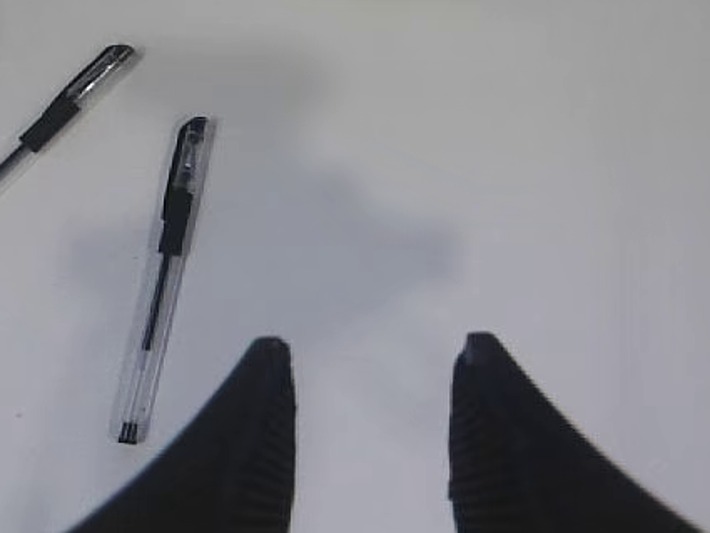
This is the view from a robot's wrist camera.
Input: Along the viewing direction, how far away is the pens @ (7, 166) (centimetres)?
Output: 38.6 centimetres
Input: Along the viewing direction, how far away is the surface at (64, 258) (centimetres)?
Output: 38.0 centimetres
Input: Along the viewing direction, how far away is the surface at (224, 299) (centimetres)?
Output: 37.6 centimetres
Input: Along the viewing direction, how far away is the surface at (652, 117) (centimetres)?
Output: 39.7 centimetres
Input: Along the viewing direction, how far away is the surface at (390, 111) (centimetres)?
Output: 39.7 centimetres
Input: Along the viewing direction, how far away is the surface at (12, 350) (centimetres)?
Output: 37.1 centimetres
